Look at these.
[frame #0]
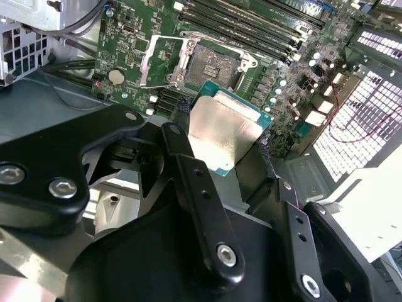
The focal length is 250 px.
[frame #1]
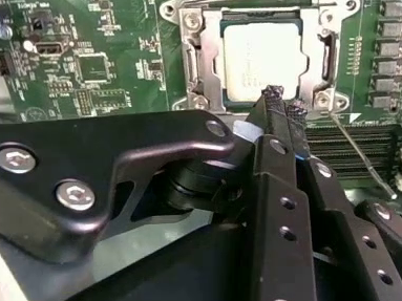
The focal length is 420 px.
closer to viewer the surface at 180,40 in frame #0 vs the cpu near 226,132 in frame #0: The cpu near 226,132 in frame #0.
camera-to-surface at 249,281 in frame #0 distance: 2.6 in.
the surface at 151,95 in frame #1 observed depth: 9.5 in.
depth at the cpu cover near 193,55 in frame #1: 8.7 in.
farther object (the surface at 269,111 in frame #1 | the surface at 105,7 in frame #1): The surface at 105,7 in frame #1.
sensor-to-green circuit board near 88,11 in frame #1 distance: 8.6 in.
